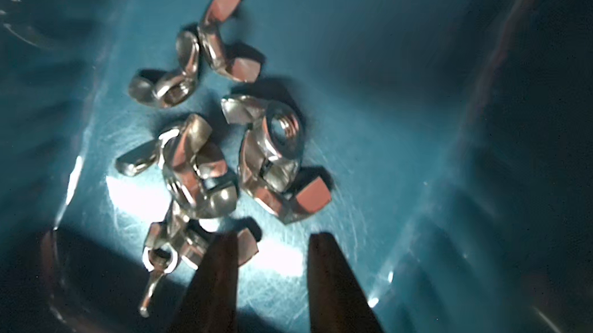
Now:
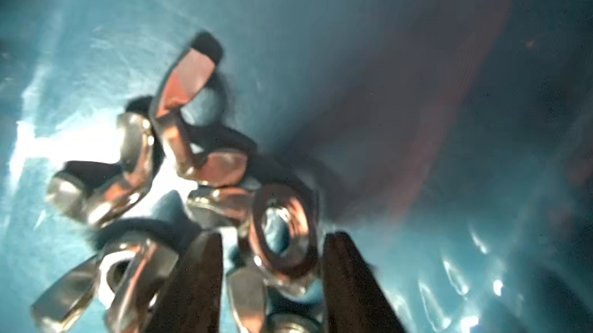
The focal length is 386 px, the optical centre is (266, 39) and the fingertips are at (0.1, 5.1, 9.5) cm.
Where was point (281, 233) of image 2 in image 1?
[282, 133]
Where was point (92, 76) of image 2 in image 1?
[160, 8]
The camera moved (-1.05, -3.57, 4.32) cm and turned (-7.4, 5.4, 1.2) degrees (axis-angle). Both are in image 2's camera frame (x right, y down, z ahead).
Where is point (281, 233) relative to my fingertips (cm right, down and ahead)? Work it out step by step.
In image 1: (282, 133)
Lens distortion: small
Corrected for the turn = (282, 133) rotated by (7.4, -5.4, -1.2) degrees = (247, 82)
Shift in y = 82 - 233 = -151 px
Pixels from centre = 82 - 39 = 43 px
Depth = (focal length * move down - pixels from centre * move ahead) / shift = (386 * (-3.57) - 43 * 4.32) / (-151) = (-1378.02 - 185.76) / (-151) = -1563.78 / (-151) = 10.4 cm
Right of the camera ~ 0.4 cm
Down from the camera ~ 4.9 cm
From the fingertips = (right, down, depth) - fingertips = (0.4, 4.9, 10.4) - (0.1, 5.1, 9.5) = (0.3, -0.2, 0.9) cm
Between the fingers? maybe
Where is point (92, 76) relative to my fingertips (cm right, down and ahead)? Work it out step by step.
In image 1: (160, 8)
Lens distortion: small
Corrected for the turn = (160, 8) rotated by (7.4, -5.4, -1.2) degrees = (116, -42)
Shift in y = -42 - 76 = -118 px
Pixels from centre = -42 - 39 = -81 px
Depth = (focal length * move down - pixels from centre * move ahead) / shift = (386 * (-3.57) - (-81) * 4.32) / (-118) = (-1378.02 - (-349.92)) / (-118) = -1028.1 / (-118) = 8.7 cm
Right of the camera = (x - centre x) * depth / focal length = (92 - 266) * 8.7 / 386 = -3.9 cm
Down from the camera = (y - centre y) * depth / focal length = (76 - 39) * 8.7 / 386 = 0.8 cm
From the fingertips = (right, down, depth) - fingertips = (-3.9, 0.8, 8.7) - (0.1, 5.1, 9.5) = (-4.0, -4.3, -0.8) cm
Between the fingers? no
